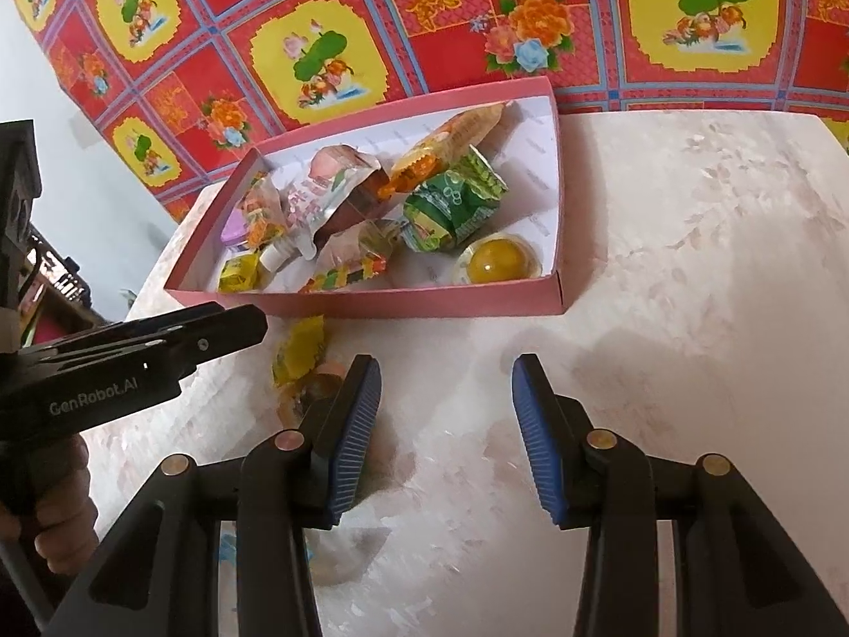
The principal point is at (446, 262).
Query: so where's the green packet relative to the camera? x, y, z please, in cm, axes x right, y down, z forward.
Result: 0.4, -3.0, 19.3
